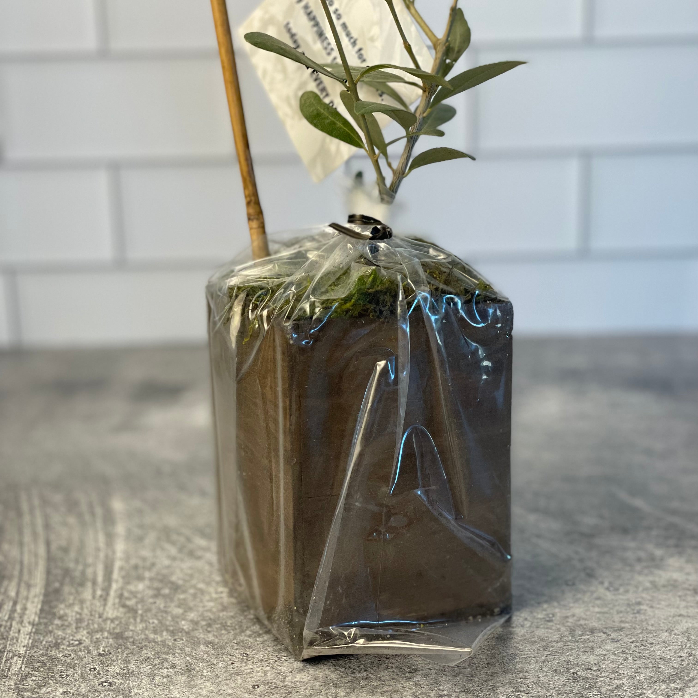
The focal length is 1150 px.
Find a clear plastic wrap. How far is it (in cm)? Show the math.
Location: (364, 444)
Opposite edges: (333, 231), (389, 650)
Span in pixels = √((389 − 333)² + (650 − 231)²) = 423 px
Physical span ≈ 18.6 cm
Depth = focal length × physical span ÷ span in pixels = 1150 × 18.6 ÷ 423 = 50.6 cm
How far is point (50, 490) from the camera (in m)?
0.710
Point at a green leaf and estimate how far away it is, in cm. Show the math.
Location: (287, 52)
Opposite edges: (246, 33), (345, 80)
Span in pixels = √((345 − 246)² + (80 − 33)²) = 110 px
Physical span ≈ 4.8 cm
Depth = focal length × physical span ÷ span in pixels = 1150 × 4.8 ÷ 110 = 50.2 cm
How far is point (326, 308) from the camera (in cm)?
47.9
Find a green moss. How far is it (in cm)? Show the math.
Location: (359, 295)
Opposite edges: (230, 306), (489, 285)
Span in pixels = √((489 − 230)² + (306 − 285)²) = 260 px
Physical span ≈ 11.2 cm
Depth = focal length × physical span ÷ span in pixels = 1150 × 11.2 ÷ 260 = 49.5 cm
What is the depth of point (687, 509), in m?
0.651
